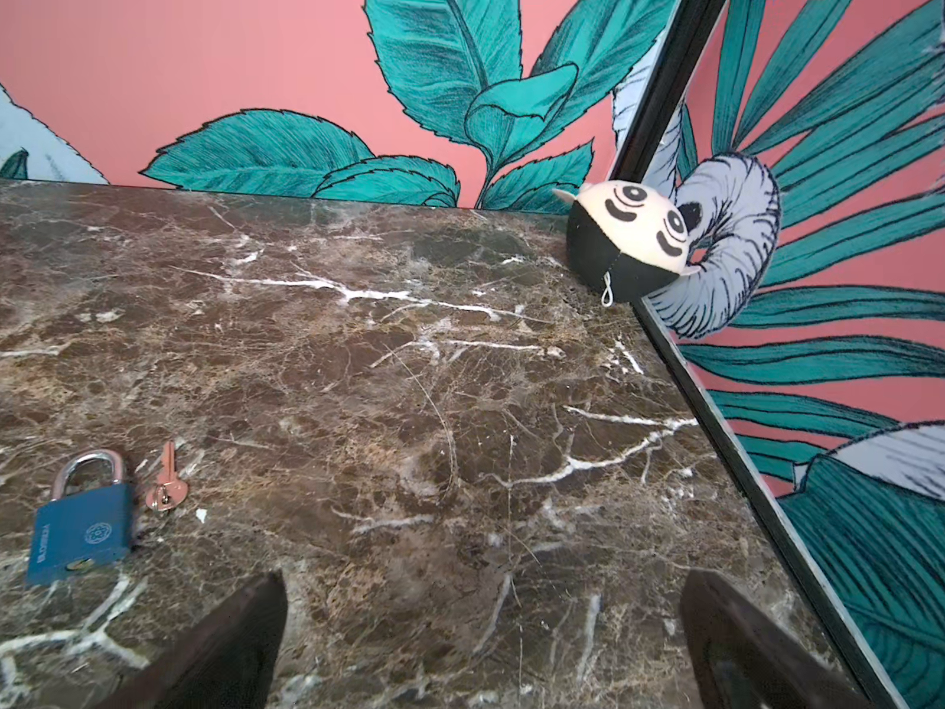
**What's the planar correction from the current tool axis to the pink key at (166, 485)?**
18 cm to the left and 7 cm down.

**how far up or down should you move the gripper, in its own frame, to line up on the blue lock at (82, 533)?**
7 cm down.

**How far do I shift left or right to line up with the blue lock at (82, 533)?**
20 cm to the left.

